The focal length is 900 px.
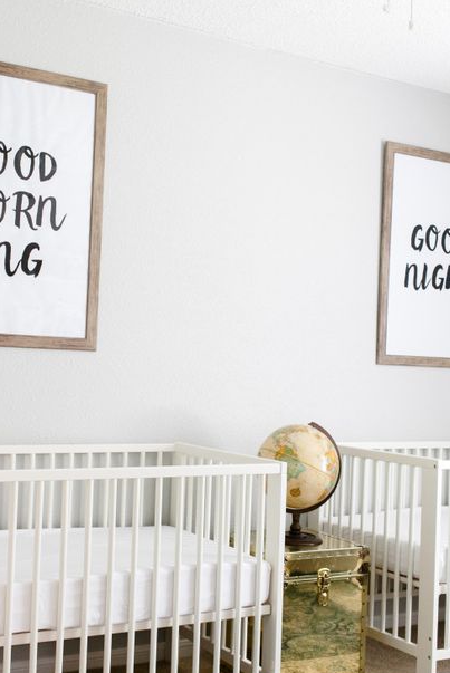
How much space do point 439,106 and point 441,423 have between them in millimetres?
1317

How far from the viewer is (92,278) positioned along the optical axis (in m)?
2.93

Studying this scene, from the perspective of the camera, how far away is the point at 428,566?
275cm

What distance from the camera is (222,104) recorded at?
3.22 m

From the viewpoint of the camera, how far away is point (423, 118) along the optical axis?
3702 mm

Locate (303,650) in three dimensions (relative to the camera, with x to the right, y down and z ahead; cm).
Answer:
(24, 95, 269)

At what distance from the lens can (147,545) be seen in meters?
2.61

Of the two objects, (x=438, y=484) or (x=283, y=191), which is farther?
(x=283, y=191)

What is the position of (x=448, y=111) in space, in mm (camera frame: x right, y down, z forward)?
(930, -939, 3774)

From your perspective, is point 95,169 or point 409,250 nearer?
point 95,169

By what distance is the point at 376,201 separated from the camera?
358 cm

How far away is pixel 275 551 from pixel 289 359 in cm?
102

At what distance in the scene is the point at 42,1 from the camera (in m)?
2.85

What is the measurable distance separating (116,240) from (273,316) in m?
0.68

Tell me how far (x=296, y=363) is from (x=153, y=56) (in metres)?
1.22

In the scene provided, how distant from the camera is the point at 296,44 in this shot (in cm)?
326

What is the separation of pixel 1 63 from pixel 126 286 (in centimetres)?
81

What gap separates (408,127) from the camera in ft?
12.0

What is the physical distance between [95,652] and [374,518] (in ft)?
3.37

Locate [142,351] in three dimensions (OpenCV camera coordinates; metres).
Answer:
(-0.28, 0.05, 3.05)

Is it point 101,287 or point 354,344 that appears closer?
point 101,287
